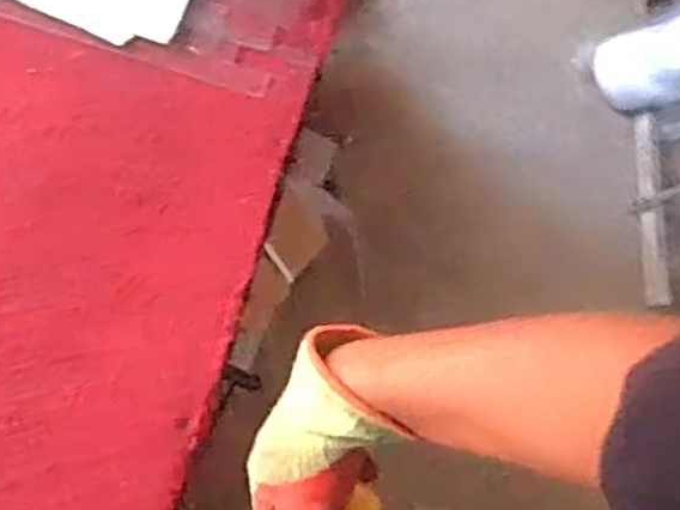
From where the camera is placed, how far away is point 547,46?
199.7cm

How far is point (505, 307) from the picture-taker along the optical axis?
64.16 inches

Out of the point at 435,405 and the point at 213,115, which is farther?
the point at 213,115

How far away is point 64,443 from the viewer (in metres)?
0.680

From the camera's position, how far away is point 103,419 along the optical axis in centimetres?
68.9

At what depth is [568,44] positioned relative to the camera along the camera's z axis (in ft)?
6.573

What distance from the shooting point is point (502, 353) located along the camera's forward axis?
484mm

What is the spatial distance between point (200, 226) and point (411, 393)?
1.076 ft

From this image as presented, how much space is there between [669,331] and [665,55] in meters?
1.658

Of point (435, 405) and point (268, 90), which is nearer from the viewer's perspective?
point (435, 405)

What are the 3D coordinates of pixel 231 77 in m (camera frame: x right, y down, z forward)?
(-0.115, -0.188, 0.806)

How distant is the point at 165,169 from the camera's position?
77.3 cm

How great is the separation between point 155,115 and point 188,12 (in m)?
0.126

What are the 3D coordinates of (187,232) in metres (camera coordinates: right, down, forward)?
(-0.151, -0.022, 0.759)

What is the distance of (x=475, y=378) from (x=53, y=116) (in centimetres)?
50.5

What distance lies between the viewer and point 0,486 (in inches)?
25.93

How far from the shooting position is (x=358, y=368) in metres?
0.521

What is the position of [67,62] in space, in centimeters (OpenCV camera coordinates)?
(-28.6, -20.2, 77.5)

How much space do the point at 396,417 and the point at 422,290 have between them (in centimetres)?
112.8

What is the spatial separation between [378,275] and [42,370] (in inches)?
40.11
